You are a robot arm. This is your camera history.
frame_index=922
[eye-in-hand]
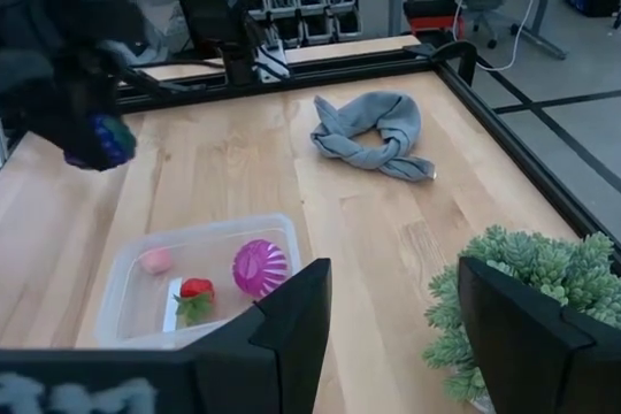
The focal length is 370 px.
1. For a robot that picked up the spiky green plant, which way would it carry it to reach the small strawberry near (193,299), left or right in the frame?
left
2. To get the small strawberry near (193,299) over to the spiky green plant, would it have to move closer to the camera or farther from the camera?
closer
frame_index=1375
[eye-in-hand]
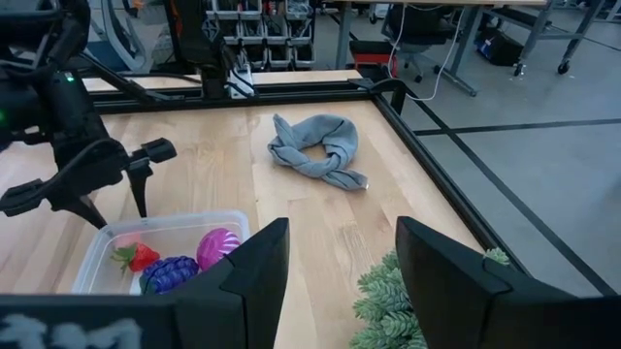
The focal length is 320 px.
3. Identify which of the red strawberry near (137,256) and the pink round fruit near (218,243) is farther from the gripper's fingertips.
the red strawberry
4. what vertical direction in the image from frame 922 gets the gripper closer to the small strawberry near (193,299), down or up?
down
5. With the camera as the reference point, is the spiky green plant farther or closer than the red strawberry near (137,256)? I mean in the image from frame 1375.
closer
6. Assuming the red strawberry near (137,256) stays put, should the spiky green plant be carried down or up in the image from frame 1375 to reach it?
up
